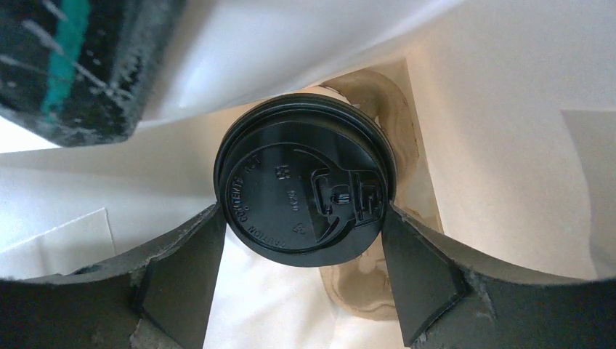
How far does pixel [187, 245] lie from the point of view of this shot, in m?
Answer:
0.099
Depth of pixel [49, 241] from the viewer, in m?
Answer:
0.208
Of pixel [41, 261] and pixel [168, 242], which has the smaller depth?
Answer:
pixel [168, 242]
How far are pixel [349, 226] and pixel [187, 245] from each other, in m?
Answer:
0.072
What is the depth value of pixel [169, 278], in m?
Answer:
0.087
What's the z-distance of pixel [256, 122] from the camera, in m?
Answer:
0.137
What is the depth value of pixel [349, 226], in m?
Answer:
0.142
